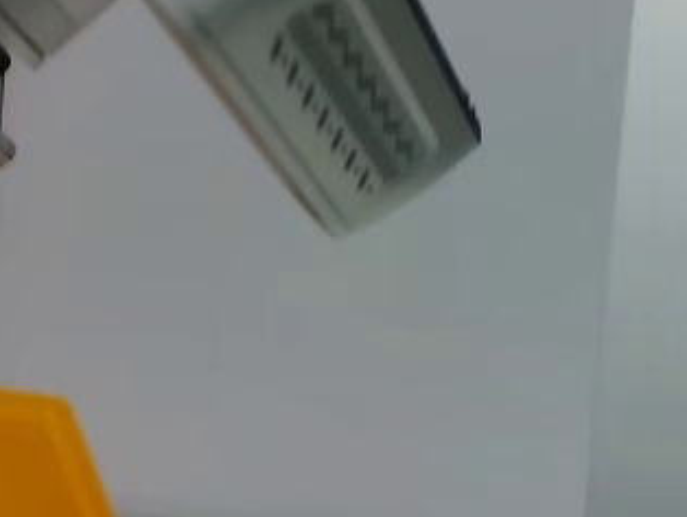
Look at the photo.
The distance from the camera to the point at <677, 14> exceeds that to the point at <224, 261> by 158.3 cm.
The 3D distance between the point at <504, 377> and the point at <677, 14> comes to 176.8 cm.
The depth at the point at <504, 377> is 79.2 cm.
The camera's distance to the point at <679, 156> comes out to 241.7 cm.
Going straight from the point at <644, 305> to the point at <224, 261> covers 171.4 cm.
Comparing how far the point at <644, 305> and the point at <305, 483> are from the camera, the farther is the point at <644, 305>.
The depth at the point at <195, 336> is 83.4 cm.
